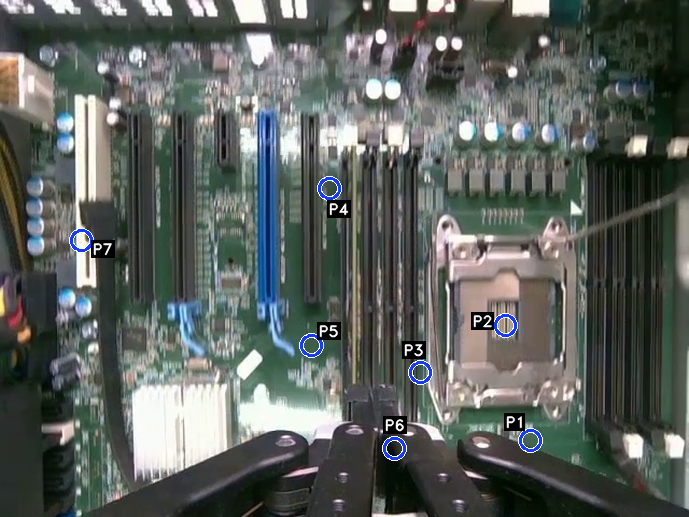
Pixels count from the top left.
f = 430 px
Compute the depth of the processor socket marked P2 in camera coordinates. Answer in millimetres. About 210 millimeters
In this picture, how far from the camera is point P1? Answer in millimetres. About 214 millimeters
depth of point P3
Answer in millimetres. About 209 millimeters
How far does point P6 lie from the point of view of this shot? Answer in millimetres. About 100 millimeters
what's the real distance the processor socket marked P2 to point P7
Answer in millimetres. About 202 millimeters
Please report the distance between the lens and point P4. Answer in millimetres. About 207 millimeters
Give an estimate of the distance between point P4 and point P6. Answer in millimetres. About 135 millimeters
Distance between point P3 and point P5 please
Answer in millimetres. About 55 millimeters
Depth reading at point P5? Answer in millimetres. About 208 millimeters
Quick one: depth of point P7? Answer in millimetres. About 187 millimeters
